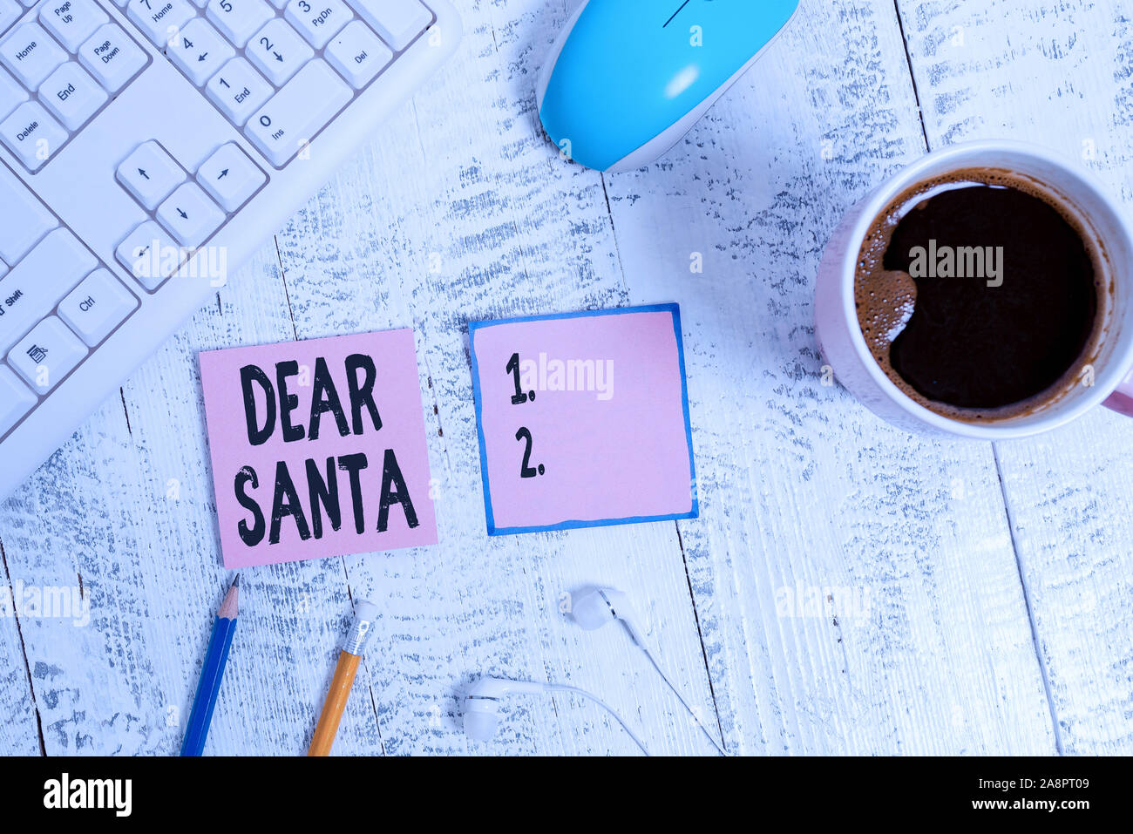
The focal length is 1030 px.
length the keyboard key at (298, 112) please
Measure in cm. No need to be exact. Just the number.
3
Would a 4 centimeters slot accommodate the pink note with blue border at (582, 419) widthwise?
no
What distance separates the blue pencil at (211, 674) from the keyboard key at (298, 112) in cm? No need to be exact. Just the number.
20
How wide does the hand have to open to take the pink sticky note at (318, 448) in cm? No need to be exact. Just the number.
8
